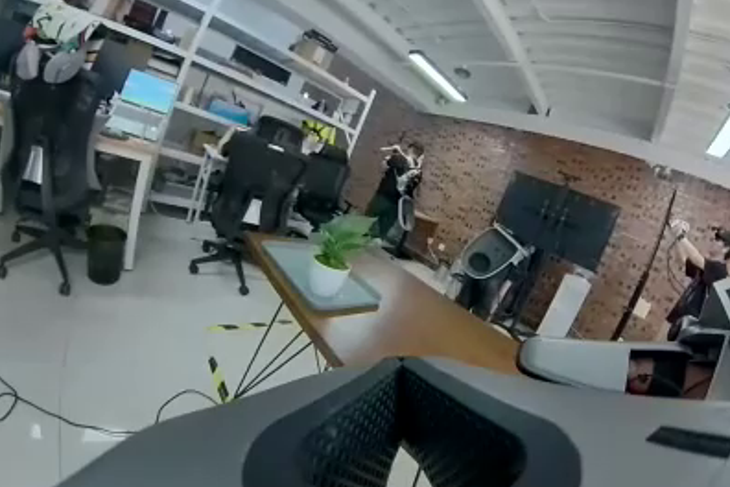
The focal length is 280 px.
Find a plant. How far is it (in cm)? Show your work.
Position in the image: (341, 237)
Edges: (321, 262), (360, 216)
Apparent span = √((360 − 321)² + (262 − 216)²) = 60 px
Real span ≈ 14.6 cm
Distance = focal length × real span / apparent span = 280 × 14.6 / 60 = 68.1 cm
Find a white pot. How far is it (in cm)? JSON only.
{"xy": [329, 279], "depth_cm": 61.8}
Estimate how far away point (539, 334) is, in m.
2.88
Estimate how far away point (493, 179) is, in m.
3.98
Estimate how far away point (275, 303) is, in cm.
170.4
